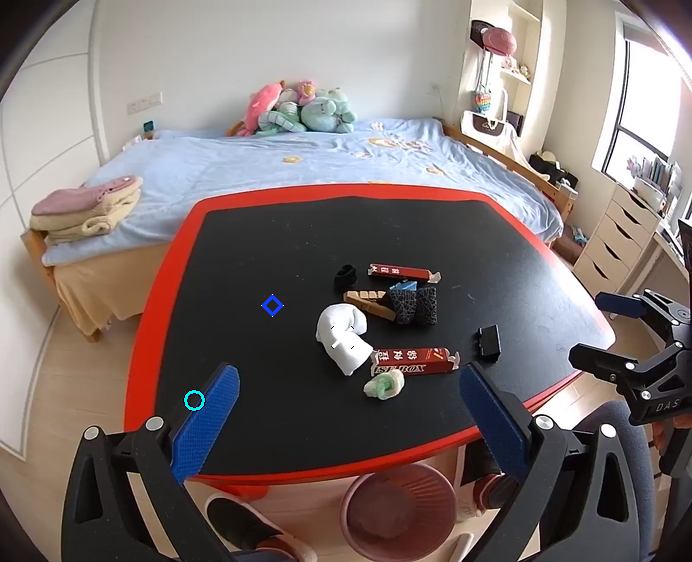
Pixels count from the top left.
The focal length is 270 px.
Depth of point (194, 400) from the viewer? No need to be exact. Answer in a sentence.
The z-distance from the camera to point (194, 400) is 8cm.
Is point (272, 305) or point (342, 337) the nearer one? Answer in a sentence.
For point (272, 305) versus point (342, 337), closer to the camera is point (342, 337).
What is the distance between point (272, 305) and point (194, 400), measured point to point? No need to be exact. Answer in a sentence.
The 3D distance between point (272, 305) and point (194, 400) comes to 22cm.
